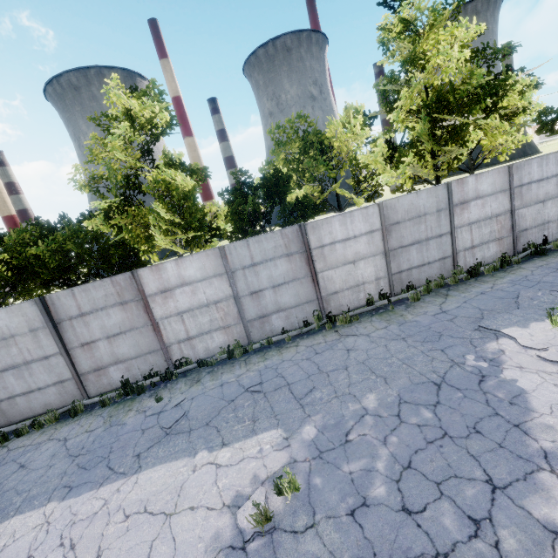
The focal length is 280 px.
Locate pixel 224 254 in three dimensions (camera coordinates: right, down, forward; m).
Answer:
(-1.86, -0.85, 9.52)

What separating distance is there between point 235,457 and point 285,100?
84.2 metres

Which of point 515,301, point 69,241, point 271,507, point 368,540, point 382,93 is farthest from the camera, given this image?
point 382,93

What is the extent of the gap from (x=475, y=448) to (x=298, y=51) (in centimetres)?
8834

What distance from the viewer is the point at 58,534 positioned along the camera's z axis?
4.97m

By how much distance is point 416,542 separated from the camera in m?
3.55

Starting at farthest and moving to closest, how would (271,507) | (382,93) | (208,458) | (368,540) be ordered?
1. (382,93)
2. (208,458)
3. (271,507)
4. (368,540)

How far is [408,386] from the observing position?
618cm

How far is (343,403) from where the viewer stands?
20.4ft

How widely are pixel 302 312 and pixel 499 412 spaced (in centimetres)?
634

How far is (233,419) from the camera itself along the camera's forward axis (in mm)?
6637

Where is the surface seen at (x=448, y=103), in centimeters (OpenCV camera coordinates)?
(638, -661, 1050)

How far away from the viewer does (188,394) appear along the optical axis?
322 inches

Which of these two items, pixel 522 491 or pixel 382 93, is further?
pixel 382 93

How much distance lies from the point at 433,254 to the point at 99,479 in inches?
483

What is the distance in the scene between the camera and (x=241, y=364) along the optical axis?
909 cm

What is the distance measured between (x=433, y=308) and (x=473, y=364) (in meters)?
3.25

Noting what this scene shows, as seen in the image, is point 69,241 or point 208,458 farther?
point 69,241

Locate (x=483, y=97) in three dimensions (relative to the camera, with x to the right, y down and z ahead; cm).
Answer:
(713, -634, 973)

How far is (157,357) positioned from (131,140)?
8.06m

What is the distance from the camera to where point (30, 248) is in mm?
10281

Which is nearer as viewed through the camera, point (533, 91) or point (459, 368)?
point (459, 368)

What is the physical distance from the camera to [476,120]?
1055 cm
